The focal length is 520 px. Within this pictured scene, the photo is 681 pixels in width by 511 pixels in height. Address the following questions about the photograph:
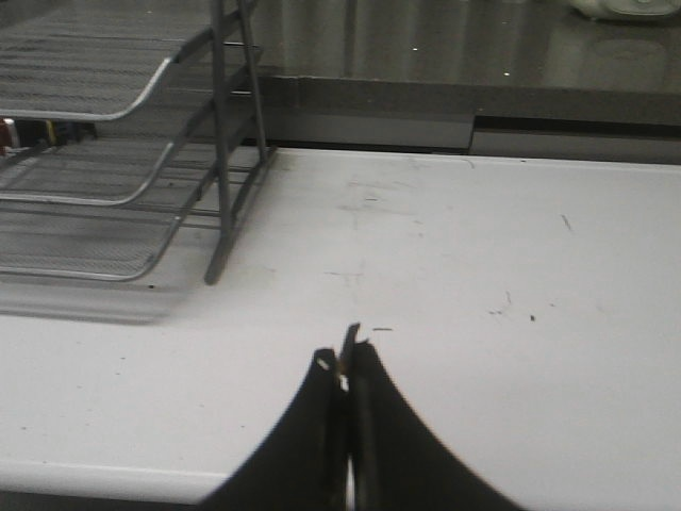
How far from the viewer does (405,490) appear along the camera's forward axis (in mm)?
64

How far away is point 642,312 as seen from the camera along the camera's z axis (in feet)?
1.436

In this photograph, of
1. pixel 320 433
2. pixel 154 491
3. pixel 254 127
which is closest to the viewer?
pixel 320 433

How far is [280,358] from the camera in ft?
1.265

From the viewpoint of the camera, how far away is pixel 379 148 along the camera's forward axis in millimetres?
698

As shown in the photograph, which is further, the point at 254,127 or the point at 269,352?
the point at 254,127

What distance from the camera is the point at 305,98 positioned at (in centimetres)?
65.8

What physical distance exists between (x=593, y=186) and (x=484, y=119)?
0.501 ft

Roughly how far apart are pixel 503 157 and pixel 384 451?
26.30 inches

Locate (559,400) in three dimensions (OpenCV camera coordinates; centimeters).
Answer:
(15.0, 10.7, 35.8)

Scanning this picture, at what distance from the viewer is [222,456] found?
31.8 cm

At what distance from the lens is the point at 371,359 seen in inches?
4.13

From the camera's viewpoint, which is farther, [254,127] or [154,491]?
[254,127]

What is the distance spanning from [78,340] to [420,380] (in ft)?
0.840

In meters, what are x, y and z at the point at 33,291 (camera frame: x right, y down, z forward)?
(-0.255, 0.040, 0.443)

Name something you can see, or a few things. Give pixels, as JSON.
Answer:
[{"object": "rack", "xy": [118, 171]}]

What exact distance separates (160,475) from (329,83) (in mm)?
481

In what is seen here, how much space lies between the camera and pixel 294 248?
1.660 feet
